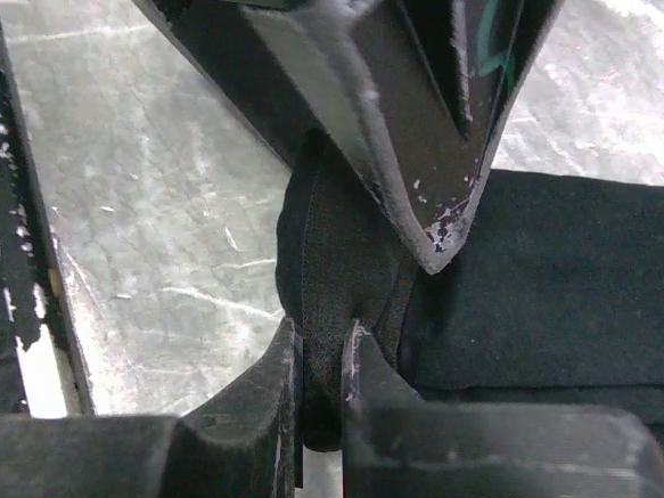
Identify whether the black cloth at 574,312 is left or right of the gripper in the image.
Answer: Right
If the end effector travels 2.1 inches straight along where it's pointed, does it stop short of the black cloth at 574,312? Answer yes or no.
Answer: No
